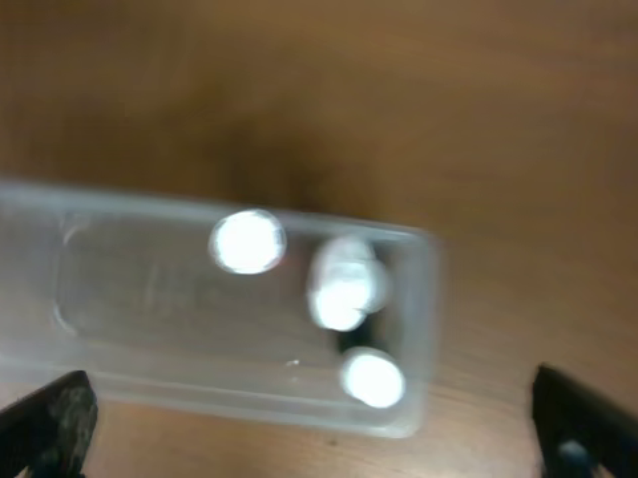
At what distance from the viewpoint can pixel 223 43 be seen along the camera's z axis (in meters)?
0.36

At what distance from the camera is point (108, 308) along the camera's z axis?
0.35m

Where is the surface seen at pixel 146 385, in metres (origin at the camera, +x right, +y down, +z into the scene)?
(-0.145, 0.123, 0.354)

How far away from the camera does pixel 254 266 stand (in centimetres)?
22.0

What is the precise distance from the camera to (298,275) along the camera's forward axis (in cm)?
35.6

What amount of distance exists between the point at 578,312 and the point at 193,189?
0.33m

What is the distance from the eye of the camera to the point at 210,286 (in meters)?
0.35

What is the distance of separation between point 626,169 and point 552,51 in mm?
115

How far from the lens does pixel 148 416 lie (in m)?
0.35

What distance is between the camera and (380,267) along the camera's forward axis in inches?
14.14

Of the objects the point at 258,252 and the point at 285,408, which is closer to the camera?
the point at 258,252

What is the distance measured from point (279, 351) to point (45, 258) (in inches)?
8.40

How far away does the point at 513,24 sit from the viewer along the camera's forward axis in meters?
0.36

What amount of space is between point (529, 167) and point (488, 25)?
0.405 feet

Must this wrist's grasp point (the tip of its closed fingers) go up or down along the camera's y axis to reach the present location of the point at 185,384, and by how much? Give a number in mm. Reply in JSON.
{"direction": "down", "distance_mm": 87}

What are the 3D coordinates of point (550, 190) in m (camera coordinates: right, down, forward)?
(0.190, -0.040, 0.364)

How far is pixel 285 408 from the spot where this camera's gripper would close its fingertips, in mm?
284

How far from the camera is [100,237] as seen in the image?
353 millimetres

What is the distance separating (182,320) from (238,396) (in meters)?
0.08

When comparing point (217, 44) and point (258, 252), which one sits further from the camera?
point (217, 44)

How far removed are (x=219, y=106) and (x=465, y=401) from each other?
1.044 feet

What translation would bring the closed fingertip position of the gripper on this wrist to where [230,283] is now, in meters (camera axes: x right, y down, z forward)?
(-0.068, 0.002, 0.260)

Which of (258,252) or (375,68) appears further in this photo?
(375,68)

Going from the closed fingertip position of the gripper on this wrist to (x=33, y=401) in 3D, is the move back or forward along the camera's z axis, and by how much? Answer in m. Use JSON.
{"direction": "back", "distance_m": 0.020}

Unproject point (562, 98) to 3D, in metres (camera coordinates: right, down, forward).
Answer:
(0.201, -0.116, 0.365)
